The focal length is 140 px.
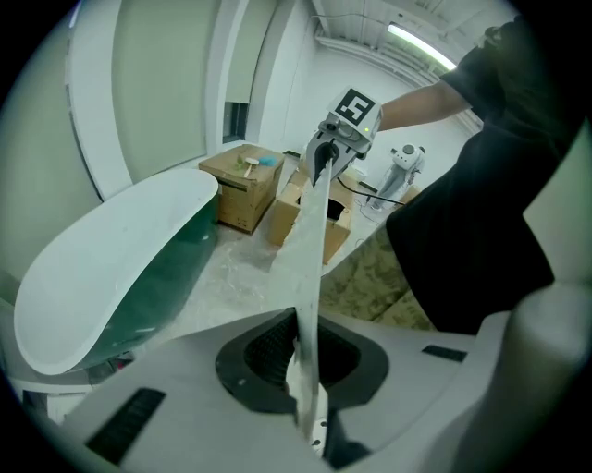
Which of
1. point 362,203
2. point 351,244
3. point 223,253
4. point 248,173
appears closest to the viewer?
point 248,173

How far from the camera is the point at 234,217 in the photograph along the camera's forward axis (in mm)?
1089

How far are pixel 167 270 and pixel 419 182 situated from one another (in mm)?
4561

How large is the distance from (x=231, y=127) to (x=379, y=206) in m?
2.84

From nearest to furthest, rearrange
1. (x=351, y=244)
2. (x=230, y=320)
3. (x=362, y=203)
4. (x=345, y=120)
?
(x=345, y=120)
(x=230, y=320)
(x=351, y=244)
(x=362, y=203)

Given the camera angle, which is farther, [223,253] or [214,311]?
[223,253]

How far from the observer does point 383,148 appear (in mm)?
2582

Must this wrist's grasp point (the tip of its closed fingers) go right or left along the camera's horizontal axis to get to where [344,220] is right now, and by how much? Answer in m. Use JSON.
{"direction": "right", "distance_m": 0.338}

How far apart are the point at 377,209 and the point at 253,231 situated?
231.6 centimetres

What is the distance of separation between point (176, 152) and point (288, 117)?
7.358ft

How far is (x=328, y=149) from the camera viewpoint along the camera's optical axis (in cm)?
25.8

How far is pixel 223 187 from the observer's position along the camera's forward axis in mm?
876

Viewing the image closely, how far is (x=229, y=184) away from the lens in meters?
0.85

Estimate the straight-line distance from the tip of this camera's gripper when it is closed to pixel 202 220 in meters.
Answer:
0.72

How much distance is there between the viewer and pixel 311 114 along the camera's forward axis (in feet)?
7.38

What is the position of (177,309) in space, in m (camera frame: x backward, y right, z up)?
(-0.599, -0.666, -0.410)

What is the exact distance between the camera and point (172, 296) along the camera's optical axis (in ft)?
1.69

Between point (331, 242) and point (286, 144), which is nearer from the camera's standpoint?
point (331, 242)

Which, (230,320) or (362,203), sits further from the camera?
(362,203)

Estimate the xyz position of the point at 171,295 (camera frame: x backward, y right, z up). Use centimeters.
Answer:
(-50.3, -57.9, -27.0)

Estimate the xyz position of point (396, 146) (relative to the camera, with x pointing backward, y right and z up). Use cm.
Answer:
(-245.1, 232.8, 210.6)

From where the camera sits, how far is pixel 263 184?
914 millimetres

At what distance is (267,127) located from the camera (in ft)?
5.83

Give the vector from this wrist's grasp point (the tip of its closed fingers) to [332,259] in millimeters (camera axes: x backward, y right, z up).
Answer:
(-1170, 346, -148)

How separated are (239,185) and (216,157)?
364mm

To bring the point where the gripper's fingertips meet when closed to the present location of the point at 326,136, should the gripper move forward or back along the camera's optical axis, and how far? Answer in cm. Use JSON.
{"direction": "forward", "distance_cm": 12.9}

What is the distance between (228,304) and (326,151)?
3.069 feet
